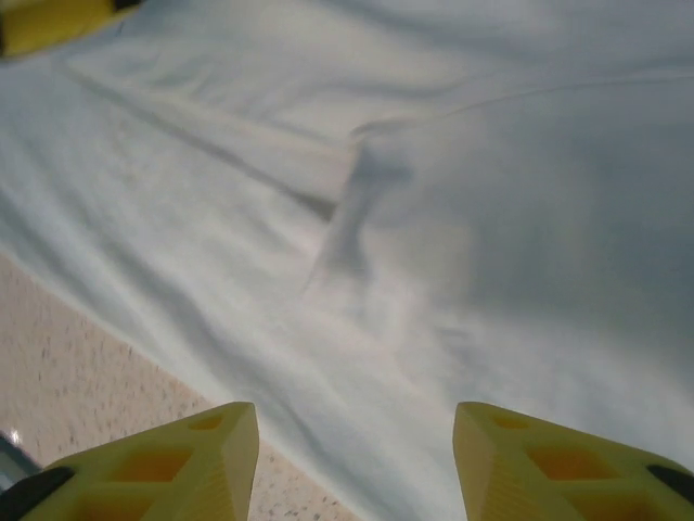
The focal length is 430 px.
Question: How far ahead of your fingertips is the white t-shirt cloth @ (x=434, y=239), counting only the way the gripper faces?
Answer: 9.9 cm

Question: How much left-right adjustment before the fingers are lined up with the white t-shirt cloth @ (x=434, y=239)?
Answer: 3.5 cm to the right

